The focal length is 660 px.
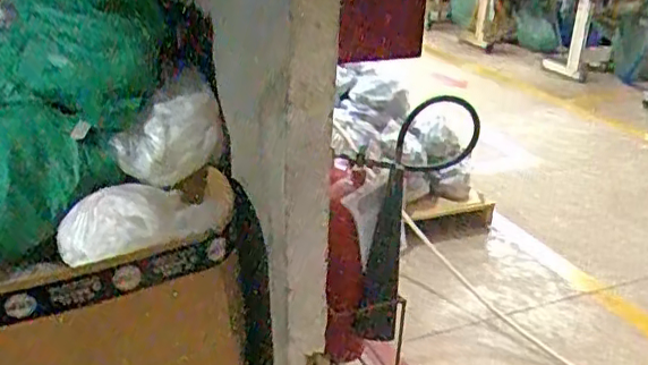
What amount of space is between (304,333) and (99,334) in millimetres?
497

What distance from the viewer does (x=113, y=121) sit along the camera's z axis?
1.800 meters

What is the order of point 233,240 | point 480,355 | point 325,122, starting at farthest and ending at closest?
point 480,355 > point 233,240 > point 325,122

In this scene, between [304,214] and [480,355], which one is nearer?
[304,214]

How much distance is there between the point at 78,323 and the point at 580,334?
167.0cm

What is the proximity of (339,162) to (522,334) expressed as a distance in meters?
0.991

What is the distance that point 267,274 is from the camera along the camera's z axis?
155.7 cm

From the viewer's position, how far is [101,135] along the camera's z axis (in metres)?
1.790

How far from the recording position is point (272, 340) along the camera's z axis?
160.1 cm

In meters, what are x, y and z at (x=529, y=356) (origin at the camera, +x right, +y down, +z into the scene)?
(0.685, 0.579, 2.188)

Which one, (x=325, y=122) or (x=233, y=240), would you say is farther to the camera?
(x=233, y=240)

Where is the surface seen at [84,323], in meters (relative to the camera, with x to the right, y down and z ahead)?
(-0.575, 0.338, 1.575)

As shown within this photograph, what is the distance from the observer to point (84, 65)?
1.827 metres

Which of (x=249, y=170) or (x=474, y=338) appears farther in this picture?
(x=474, y=338)

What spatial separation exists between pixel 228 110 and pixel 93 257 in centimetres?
51.6

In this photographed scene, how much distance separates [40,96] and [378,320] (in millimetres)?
1127

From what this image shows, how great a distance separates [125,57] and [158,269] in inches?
27.15

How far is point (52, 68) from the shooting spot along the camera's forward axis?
182.8 cm

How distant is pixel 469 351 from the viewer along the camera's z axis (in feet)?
7.240

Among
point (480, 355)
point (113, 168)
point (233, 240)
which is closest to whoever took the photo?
point (233, 240)

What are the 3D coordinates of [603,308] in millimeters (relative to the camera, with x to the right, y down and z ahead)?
(1014, 459, 2384)

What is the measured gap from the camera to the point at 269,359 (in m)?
1.635

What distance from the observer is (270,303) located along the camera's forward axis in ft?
5.184
